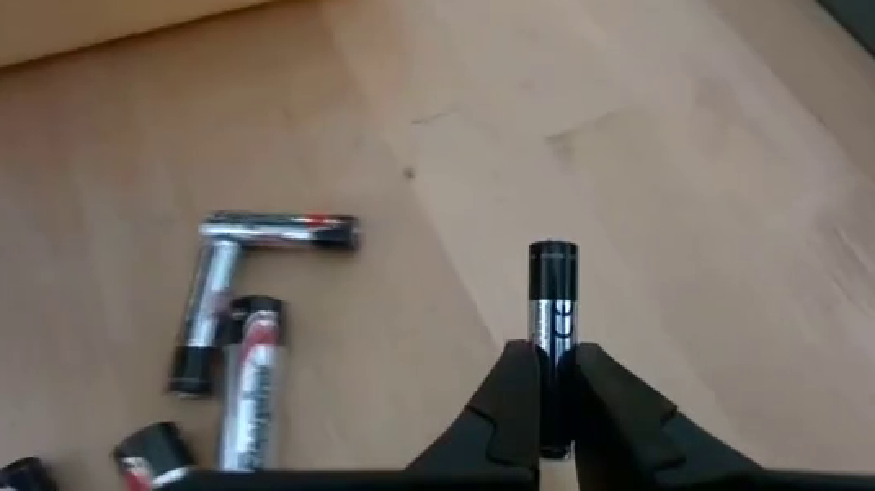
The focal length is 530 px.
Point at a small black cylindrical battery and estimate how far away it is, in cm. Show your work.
Position in the image: (552, 253)
Edge pixels: (553, 242), (553, 457)
Span in the image = 457 - 242 = 215 px
Physical span: about 3.9 cm
Distance from the camera = focal length * physical span / span in the image = 530 * 3.9 / 215 = 9.6 cm
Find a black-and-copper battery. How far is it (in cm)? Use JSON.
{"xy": [152, 455], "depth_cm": 11.9}
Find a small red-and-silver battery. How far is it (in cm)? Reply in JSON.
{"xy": [22, 485], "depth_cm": 11.8}
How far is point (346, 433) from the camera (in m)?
0.133
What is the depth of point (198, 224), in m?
0.156
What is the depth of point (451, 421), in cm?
13.6
